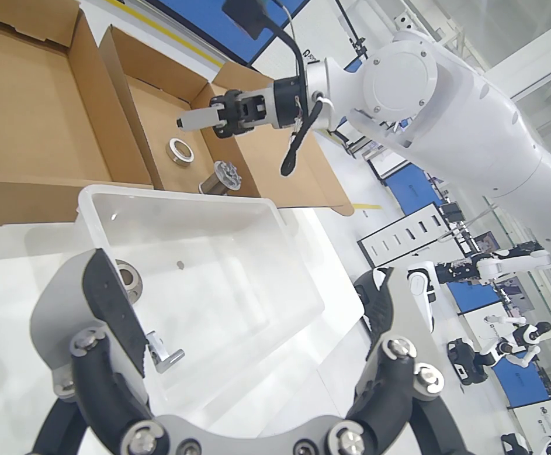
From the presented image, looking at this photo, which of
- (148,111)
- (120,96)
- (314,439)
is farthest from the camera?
(148,111)

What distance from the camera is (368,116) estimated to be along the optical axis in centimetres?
34.6

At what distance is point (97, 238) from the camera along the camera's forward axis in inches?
8.07

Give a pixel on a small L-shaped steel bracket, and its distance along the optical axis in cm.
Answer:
(165, 353), 28.3 cm

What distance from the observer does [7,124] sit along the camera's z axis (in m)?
0.27

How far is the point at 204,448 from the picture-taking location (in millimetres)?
54

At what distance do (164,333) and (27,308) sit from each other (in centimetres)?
14.4

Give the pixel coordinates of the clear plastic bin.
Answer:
(171, 196)

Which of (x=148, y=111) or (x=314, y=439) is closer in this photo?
(x=314, y=439)

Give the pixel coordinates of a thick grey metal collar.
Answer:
(128,279)

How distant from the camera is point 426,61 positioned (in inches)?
11.81

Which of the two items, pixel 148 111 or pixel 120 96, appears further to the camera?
pixel 148 111

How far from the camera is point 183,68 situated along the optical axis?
1.765 feet

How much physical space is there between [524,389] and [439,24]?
4750mm

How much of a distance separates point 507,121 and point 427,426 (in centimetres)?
34.8

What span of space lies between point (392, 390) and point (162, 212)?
0.972 feet

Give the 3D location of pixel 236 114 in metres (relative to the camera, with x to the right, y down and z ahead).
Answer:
(-0.047, -0.134, 0.342)

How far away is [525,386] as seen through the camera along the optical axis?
3.59 metres

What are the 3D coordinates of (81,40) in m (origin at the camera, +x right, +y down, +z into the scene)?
(-0.277, -0.272, 0.380)

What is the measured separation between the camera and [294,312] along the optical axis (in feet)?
1.44
